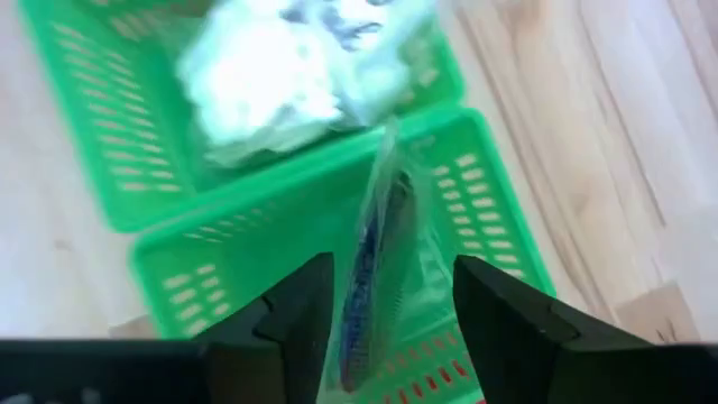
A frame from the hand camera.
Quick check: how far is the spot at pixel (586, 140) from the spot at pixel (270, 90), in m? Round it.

roughly 0.19 metres

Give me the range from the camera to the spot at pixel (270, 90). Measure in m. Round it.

roughly 0.15 metres

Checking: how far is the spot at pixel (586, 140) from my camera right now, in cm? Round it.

roughly 22 centimetres

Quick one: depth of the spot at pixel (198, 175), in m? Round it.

roughly 0.19 metres

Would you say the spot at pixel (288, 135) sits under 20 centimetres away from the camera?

yes

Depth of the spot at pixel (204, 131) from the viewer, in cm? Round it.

roughly 17 centimetres

